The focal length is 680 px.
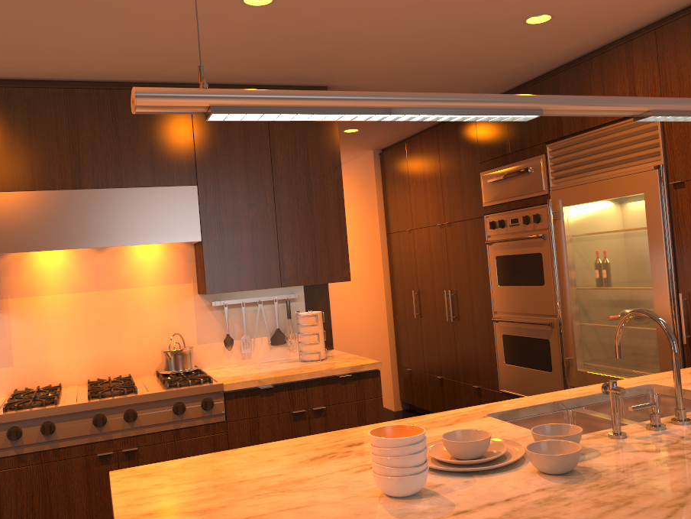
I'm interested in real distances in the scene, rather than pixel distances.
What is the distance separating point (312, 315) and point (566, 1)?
2166 mm

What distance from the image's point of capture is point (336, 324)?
8087 millimetres

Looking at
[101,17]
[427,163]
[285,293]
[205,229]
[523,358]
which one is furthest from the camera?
[427,163]

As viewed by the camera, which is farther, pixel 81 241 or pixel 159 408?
pixel 81 241

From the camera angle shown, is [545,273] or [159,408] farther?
[545,273]

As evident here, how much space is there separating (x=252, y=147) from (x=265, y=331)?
1.15m

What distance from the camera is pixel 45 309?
12.6 feet

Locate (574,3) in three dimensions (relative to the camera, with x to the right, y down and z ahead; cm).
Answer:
(106, -118, 310)

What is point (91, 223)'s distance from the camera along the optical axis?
365 cm

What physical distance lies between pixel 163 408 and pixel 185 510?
1.85 metres

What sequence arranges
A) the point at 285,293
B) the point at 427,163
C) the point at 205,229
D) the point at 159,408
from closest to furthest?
the point at 159,408 → the point at 205,229 → the point at 285,293 → the point at 427,163

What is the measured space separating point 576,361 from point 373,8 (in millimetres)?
2463

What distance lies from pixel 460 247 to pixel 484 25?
233cm

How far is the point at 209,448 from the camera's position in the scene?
3495mm

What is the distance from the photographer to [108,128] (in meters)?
3.71

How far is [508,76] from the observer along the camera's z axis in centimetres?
430

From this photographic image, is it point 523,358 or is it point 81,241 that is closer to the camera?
point 81,241

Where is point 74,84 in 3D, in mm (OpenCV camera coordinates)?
(-1470, -949, 3688)

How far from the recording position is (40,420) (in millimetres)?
3215

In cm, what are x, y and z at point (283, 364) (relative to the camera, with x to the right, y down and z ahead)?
(-37, 62, 406)

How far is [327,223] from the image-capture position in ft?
13.6

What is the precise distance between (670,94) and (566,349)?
166cm

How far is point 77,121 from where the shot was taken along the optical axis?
12.0 ft
